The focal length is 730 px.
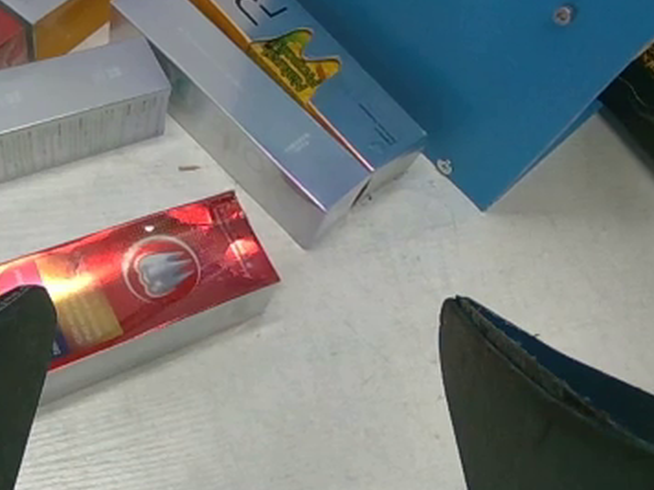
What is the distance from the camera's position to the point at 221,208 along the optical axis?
345 millimetres

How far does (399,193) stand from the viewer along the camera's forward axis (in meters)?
0.431

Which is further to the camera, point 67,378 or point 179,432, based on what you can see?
point 179,432

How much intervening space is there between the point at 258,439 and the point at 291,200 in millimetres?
120

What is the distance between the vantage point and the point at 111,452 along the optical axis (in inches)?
12.54

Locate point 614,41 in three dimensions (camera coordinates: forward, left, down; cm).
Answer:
(32.3, -12.5, -8.9)

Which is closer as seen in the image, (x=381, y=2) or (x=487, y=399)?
(x=487, y=399)

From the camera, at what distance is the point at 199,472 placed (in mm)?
326

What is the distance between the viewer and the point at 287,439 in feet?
1.133

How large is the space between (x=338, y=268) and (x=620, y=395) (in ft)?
0.987

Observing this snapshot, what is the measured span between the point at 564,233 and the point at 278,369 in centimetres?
20.5

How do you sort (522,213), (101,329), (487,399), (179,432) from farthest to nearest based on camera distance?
(522,213) > (179,432) > (101,329) > (487,399)

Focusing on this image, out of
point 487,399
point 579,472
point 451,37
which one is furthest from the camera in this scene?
point 451,37

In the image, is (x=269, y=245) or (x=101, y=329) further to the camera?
(x=269, y=245)

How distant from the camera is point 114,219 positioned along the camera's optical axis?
37.1cm

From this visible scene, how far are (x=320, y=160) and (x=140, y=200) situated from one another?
98mm

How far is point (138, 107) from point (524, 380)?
304mm

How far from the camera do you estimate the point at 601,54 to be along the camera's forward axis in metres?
0.330

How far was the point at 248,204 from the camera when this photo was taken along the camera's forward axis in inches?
15.65

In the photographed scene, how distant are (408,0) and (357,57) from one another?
0.060 metres

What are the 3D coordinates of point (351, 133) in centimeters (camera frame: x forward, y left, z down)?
(38.9, -1.3, -6.0)

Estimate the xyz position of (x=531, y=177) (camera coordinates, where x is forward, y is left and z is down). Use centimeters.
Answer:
(46.7, -12.9, -4.3)

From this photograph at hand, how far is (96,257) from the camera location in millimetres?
315
